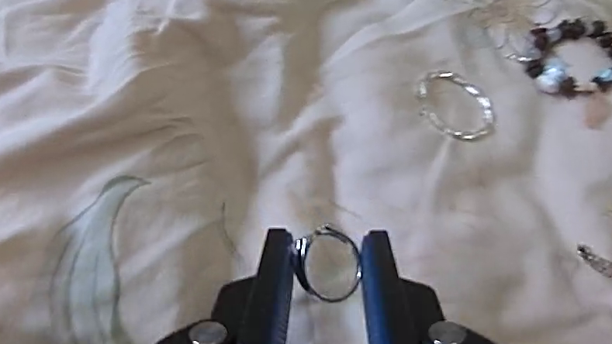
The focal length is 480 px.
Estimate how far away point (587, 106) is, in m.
0.227
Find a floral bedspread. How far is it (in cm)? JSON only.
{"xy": [126, 15], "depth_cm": 19.7}
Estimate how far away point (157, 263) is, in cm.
14.6
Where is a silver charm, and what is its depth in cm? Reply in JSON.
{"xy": [440, 74], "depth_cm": 23.2}
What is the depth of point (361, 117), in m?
0.207
